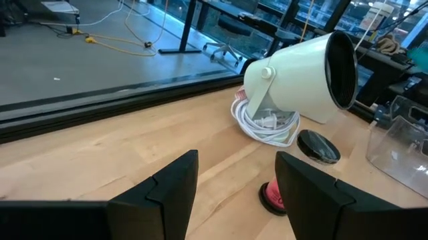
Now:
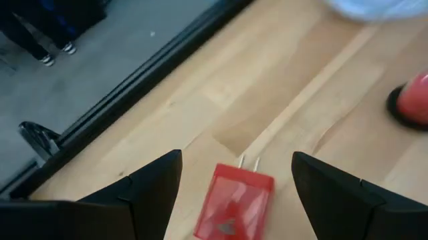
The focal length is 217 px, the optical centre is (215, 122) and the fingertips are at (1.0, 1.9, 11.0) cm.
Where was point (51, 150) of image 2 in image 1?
out of view
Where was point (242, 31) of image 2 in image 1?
[175, 113]
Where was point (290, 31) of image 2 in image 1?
[208, 126]
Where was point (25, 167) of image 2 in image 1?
out of view
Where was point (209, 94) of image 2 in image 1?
[137, 148]
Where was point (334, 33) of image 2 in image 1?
[235, 138]
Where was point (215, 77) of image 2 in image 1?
[146, 136]
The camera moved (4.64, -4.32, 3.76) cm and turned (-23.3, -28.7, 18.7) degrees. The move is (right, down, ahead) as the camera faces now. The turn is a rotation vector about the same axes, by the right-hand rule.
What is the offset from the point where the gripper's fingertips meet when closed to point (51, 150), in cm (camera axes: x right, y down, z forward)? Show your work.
Match in image 1: out of view, so can't triangulate
Depth by eye: about 23.8 cm
Right of the camera: about -18.2 cm
Down from the camera: about 3.1 cm
Offset = (right, down, depth) - fingertips = (-18.2, 3.1, 23.8) - (1.0, 1.9, 11.0) = (-19.2, 1.2, 12.8) cm
If I closed now, would that point be between the fingertips? no
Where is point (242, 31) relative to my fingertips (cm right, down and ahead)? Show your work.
Match in image 1: (175, 113)
Lens distortion: small
Without the rotation = (175, 113) rotated by (23.3, 28.7, -18.7) degrees = (270, 12)
Disparity in x = 270 - 242 = 28 px
Pixels from centre = 270 - 215 = 55 px
Depth = (focal length * move right - pixels from centre * move ahead) / disparity = (217 * 4.64 - 55 * 3.76) / 28 = (1006.88 - 206.8) / 28 = 800.08 / 28 = 28.6 cm
Right of the camera = (x - centre x) * depth / focal length = (242 - 215) * 28.6 / 217 = 3.6 cm
Down from the camera = (y - centre y) * depth / focal length = (31 - 122) * 28.6 / 217 = -12.0 cm
Offset = (right, down, depth) - fingertips = (3.6, -12.0, 28.6) - (1.0, 1.9, 11.0) = (2.6, -13.9, 17.6) cm
If I closed now, would that point be between the fingertips? no
